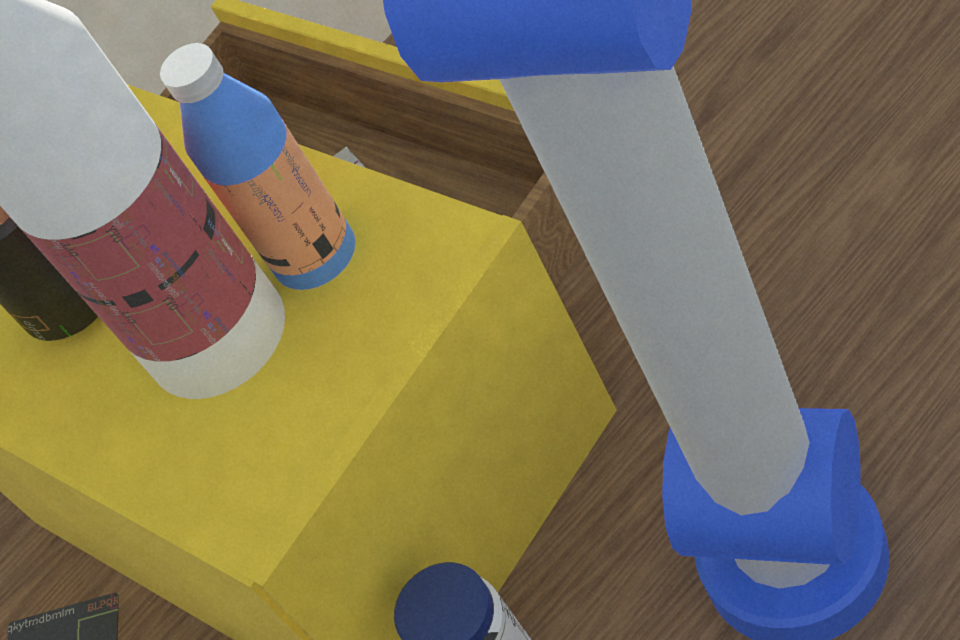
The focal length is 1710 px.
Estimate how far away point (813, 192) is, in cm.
118.5
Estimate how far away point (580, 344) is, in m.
1.071
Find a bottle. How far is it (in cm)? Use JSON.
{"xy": [258, 171], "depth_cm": 92.0}
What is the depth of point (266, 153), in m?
0.917
